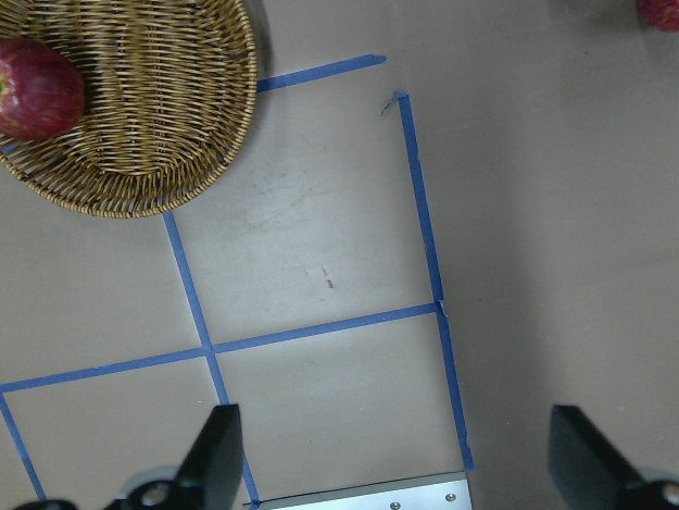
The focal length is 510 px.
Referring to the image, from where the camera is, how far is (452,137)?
0.452m

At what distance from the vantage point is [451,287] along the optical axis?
0.491 meters

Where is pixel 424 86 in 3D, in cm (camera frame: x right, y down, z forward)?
(7.4, -14.7, 44.1)

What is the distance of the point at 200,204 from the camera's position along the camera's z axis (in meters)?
0.479

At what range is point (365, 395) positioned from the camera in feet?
1.729

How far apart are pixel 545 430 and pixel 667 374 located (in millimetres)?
133

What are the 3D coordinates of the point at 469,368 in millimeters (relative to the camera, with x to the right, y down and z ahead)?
(132, 115, 513)

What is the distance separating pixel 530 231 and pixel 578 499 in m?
0.386

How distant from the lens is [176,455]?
0.559 m

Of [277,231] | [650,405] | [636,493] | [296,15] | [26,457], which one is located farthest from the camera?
[26,457]

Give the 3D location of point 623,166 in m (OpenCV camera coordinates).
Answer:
(0.256, -0.080, 0.453)

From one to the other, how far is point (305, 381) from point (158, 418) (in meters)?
0.167

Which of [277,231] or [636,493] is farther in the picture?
[277,231]

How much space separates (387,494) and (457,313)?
0.710 ft

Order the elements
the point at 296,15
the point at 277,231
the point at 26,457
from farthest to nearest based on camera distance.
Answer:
the point at 26,457 > the point at 277,231 > the point at 296,15

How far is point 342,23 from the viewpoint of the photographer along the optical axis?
1.410ft

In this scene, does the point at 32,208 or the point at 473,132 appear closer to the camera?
the point at 473,132

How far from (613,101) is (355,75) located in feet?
0.743

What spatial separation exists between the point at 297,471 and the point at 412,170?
34.7 cm

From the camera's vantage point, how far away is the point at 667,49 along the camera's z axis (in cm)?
42.4

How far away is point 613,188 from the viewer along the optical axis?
1.504 ft

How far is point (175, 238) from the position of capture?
49.0cm
